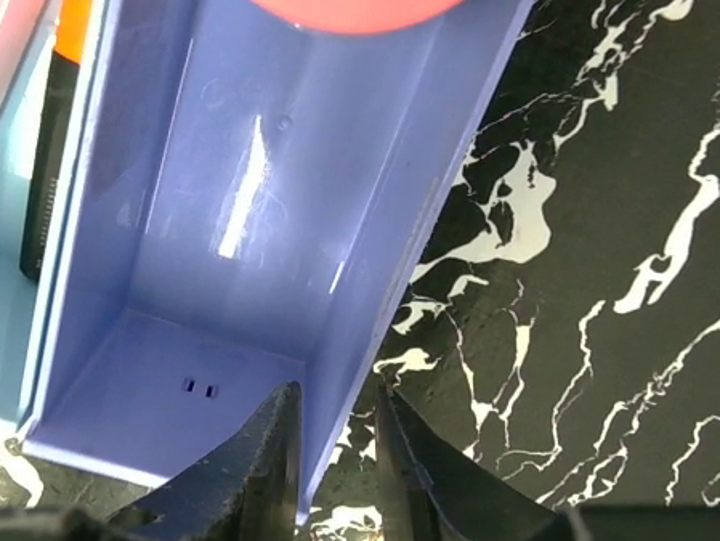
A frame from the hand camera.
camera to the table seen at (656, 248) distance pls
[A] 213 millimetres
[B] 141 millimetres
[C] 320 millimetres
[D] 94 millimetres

A

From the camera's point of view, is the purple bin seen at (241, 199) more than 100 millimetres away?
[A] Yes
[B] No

A

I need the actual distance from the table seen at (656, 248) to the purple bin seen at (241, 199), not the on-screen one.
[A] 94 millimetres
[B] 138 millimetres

B

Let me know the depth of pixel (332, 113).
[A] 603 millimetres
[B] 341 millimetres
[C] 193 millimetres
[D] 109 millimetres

C

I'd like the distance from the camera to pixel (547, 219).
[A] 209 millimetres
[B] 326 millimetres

A

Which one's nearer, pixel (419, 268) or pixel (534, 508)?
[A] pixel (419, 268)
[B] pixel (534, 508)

B

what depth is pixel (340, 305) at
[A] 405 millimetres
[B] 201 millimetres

B

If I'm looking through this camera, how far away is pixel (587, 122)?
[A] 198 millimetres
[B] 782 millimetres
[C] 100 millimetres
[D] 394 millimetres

A

